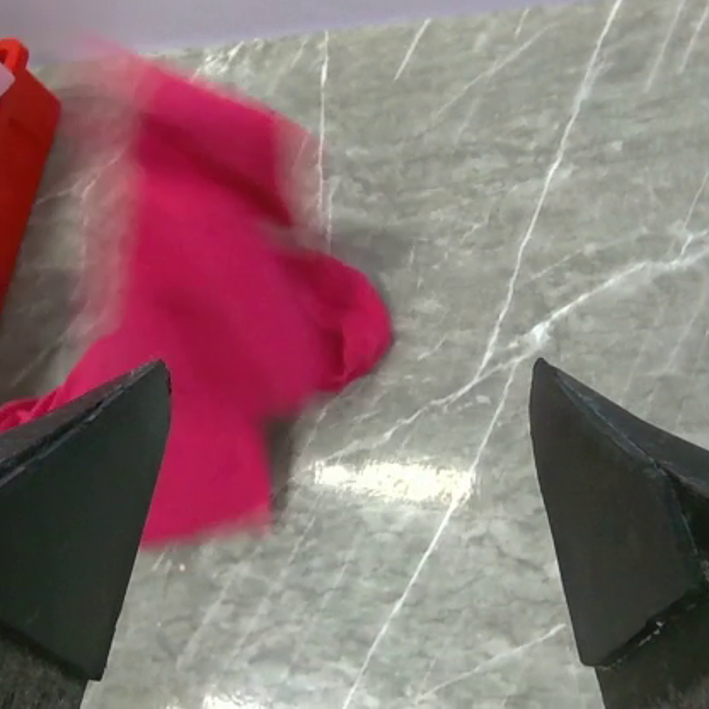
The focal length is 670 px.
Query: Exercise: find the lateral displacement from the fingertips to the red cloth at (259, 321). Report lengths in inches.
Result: Left 2.6in
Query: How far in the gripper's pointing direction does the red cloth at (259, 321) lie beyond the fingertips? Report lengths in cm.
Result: 18.3cm
